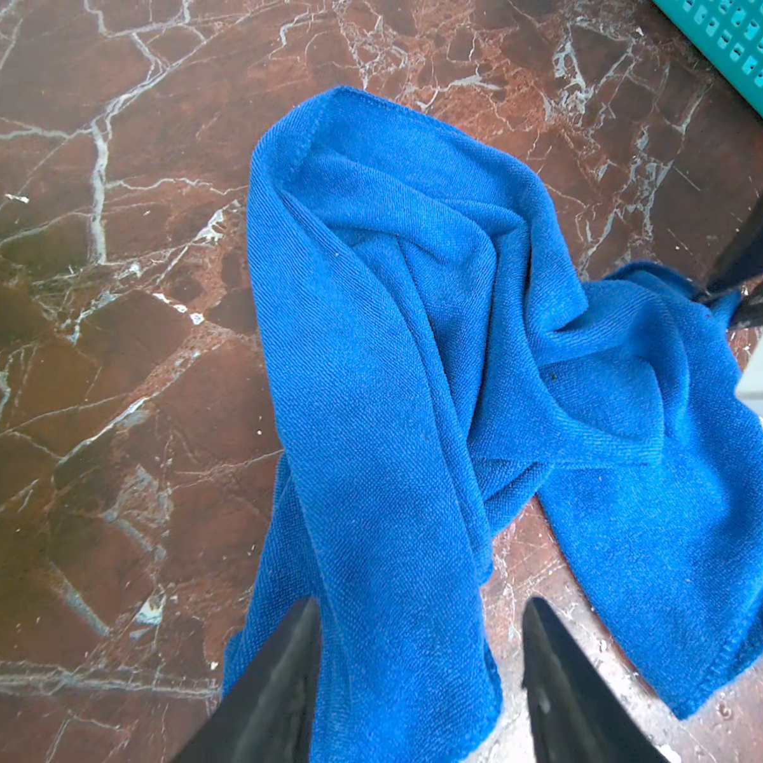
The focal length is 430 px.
Would someone who claims the green basket @ <758, 38> lies left of the image centre be mistaken?

yes

If the goal is to get the green basket @ <758, 38> farther from the photo's vertical midline, should I tap its left or right side?

left

